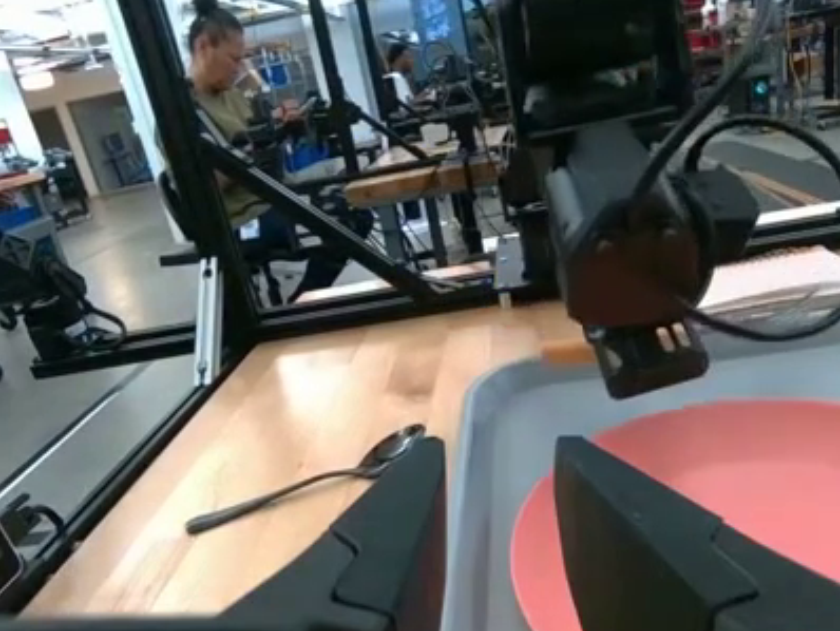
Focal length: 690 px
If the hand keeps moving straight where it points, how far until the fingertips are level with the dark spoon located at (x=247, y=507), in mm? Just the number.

308

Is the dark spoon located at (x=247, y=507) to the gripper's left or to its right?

left

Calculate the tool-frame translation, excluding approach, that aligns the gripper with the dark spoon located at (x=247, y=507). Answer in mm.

147 left, 211 down

